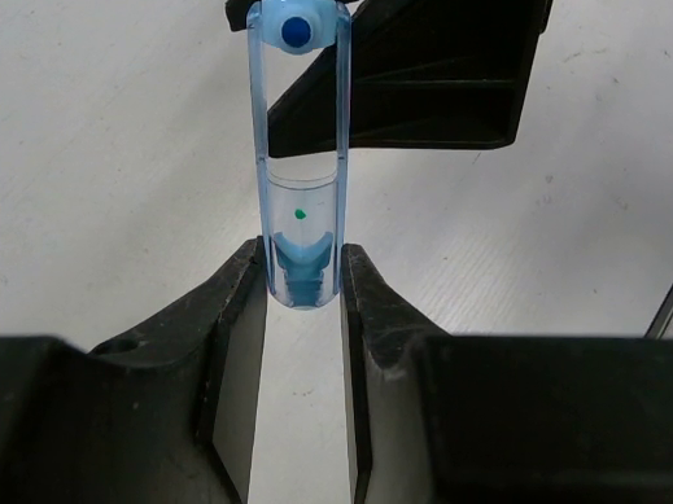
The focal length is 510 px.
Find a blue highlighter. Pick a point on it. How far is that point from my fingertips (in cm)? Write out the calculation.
Where the fingertips would meet: pixel (305, 255), depth ≈ 14.9 cm
Blue highlighter: pixel (302, 189), depth ≈ 13.3 cm
Forward = object depth - fingertip depth = 13.3 - 14.9 = -1.6 cm
Right of the fingertips ≈ 0.0 cm
Down from the fingertips ≈ -1.9 cm
Distance = √(forward² + right² + down²) = √((-1.6)² + 0.0² + (-1.9)²) = 2.5 cm
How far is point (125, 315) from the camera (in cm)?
31.7
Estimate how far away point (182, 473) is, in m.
0.068
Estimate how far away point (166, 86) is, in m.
0.360
